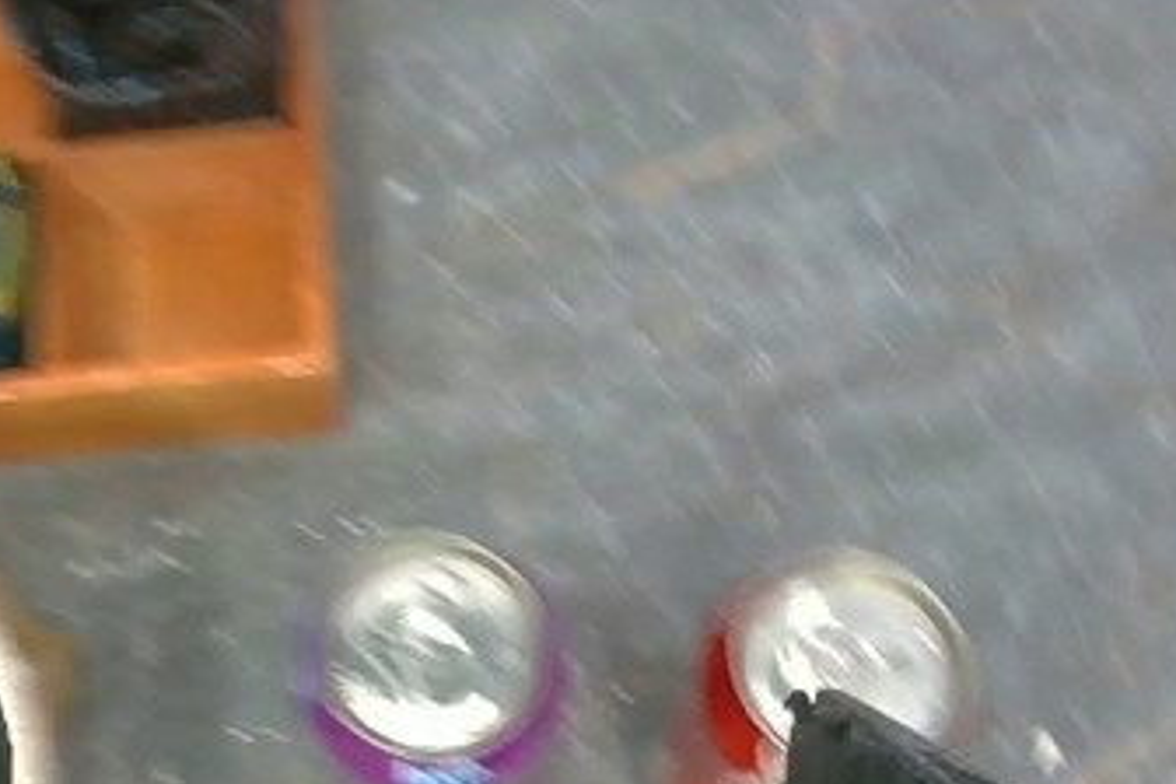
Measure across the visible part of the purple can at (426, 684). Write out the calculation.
Actual size ≈ 6.0 cm
Opposite edges: (313, 630), (546, 742)
Size in pixels = √((546 − 313)² + (742 − 630)²) = 259 px
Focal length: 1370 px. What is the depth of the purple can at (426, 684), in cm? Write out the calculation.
Distance from the camera = focal length × actual size / size in pixels = 1370 × 6.0 / 259 = 31.7 cm
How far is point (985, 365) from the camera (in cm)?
46.3
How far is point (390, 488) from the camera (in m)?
0.454
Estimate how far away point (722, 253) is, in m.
0.481
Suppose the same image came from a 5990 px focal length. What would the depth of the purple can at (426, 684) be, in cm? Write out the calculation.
Distance from the camera = focal length × actual size / size in pixels = 5990 × 6.0 / 259 = 138.8 cm
